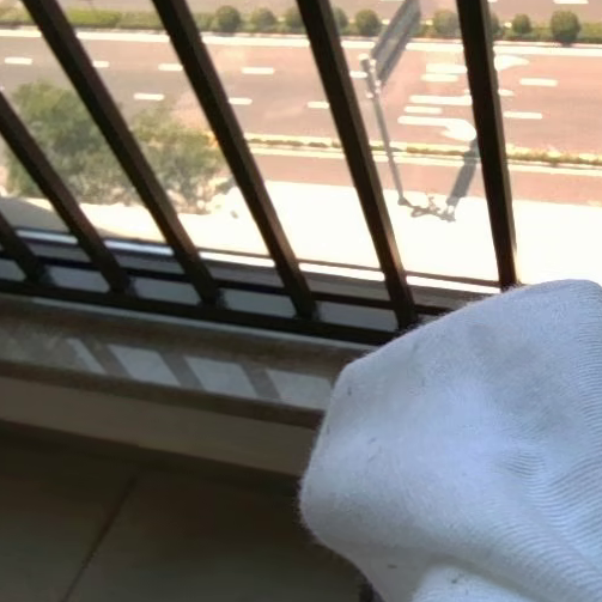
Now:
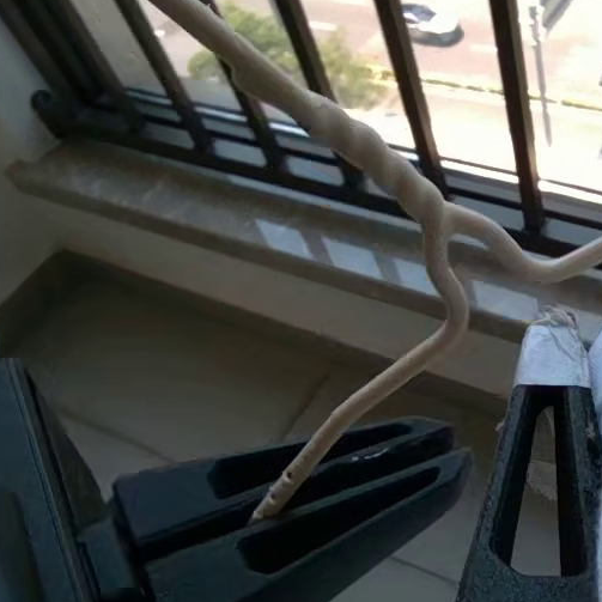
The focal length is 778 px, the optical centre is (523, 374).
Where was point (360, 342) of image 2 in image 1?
[163, 445]
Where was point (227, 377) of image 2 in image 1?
[25, 499]
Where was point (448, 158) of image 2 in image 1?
[210, 253]
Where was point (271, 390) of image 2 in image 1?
[74, 506]
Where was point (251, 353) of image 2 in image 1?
[50, 469]
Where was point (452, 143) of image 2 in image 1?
[211, 238]
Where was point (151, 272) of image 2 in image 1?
out of view
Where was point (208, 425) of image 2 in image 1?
[7, 554]
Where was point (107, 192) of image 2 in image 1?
out of view
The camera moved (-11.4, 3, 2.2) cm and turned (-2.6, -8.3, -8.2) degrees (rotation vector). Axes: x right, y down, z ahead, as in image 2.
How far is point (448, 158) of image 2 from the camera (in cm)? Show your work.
Match in image 1: (210, 253)
Lens distortion: small
Without the rotation = (210, 253) rotated by (2.6, 8.3, 8.2) degrees = (354, 189)
Shift in x = 354 - 448 = -94 px
Pixels from centre = 354 - 523 = -169 px
Depth = (focal length · move right - pixels from centre · move ahead) / shift = (778 · (-11.4) - (-169) · 2.2) / (-94) = (-8869.2 - (-371.8)) / (-94) = -8497.4 / (-94) = 90.4 cm
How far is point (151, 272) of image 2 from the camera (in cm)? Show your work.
Match in image 1: out of view, so can't triangulate
Depth ≈ 126.4 cm
